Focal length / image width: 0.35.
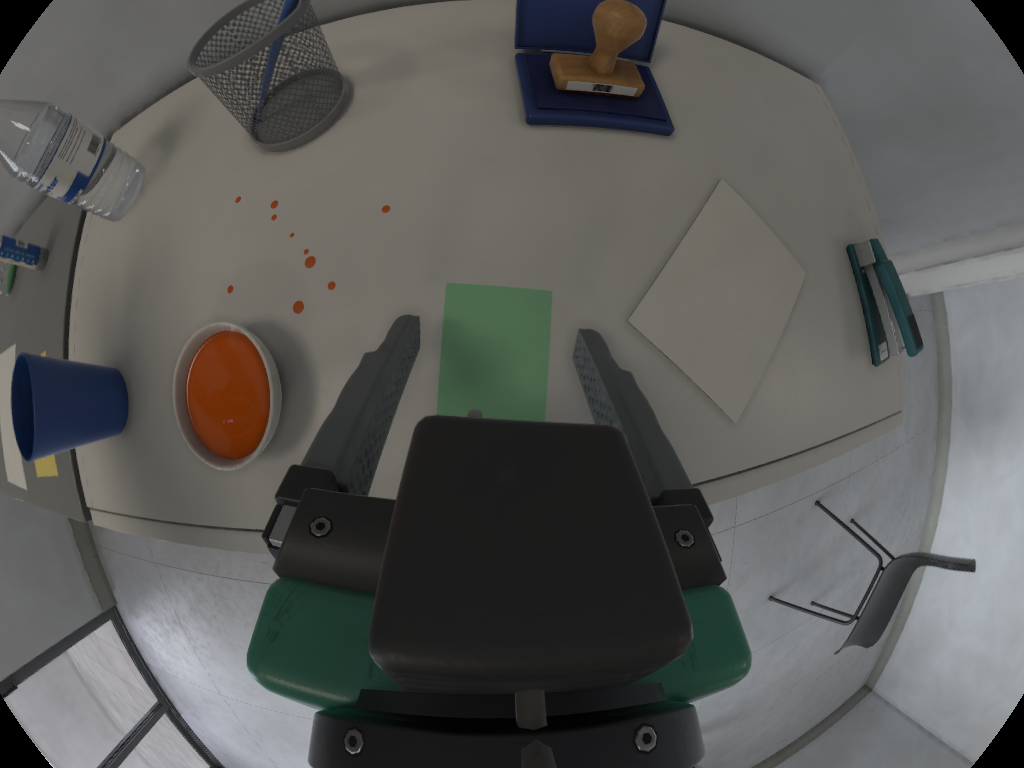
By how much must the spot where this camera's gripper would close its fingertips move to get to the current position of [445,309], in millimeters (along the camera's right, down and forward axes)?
(-30, -19, 27)

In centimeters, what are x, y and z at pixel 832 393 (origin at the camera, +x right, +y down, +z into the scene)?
(27.3, 0.8, 22.2)

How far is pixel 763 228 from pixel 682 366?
140mm

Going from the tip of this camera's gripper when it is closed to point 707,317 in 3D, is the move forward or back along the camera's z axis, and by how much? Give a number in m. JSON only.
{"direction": "forward", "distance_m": 0.040}

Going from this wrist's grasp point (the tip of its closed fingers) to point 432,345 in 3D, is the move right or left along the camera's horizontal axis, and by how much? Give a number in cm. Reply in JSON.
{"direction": "left", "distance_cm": 3.7}

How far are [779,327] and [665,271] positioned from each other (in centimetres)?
10.6

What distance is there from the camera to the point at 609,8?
0.12m

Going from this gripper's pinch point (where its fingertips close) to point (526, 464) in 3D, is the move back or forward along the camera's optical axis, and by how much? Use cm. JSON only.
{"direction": "back", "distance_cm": 12.3}

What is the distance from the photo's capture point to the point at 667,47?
0.682 feet

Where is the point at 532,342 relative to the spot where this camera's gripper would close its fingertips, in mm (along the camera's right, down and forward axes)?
(18, -1, 32)

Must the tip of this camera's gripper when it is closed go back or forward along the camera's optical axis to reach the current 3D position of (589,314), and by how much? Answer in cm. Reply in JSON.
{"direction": "forward", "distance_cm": 3.5}

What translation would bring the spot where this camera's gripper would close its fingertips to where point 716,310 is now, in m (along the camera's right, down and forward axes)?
(0.141, -0.026, 0.040)

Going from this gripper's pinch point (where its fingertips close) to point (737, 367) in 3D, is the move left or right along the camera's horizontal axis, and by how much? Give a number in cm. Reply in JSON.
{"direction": "right", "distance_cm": 15.8}

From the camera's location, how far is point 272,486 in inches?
7.33

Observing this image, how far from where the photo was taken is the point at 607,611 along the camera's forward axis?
2.8 cm

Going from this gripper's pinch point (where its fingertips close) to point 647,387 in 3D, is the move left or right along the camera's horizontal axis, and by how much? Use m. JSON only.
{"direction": "right", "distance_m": 0.087}

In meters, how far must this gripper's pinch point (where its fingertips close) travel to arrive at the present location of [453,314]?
0.04

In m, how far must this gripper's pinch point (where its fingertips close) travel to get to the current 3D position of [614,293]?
0.08

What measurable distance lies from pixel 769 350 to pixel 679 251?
0.10m

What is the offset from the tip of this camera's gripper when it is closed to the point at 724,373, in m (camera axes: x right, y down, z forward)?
(0.146, 0.015, 0.041)
